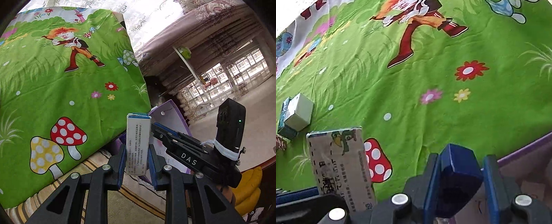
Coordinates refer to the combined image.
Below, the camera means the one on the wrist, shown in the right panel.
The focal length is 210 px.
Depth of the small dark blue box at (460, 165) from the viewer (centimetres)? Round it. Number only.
11

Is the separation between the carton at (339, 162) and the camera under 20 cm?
yes

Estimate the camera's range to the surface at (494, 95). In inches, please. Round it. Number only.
8

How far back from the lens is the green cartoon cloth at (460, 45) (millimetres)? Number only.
251

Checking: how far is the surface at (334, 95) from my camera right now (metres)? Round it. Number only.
0.33

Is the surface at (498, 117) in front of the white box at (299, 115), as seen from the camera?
yes

